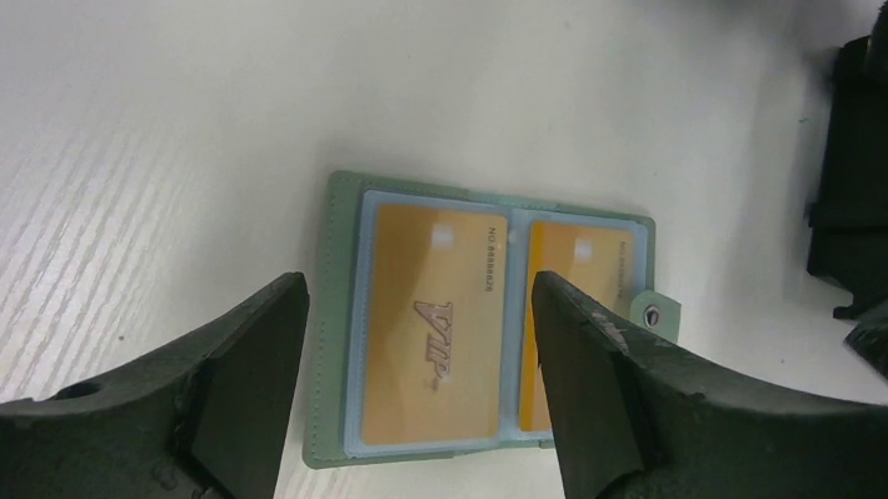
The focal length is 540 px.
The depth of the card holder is 8 inches.
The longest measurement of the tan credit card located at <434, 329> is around 3 inches.
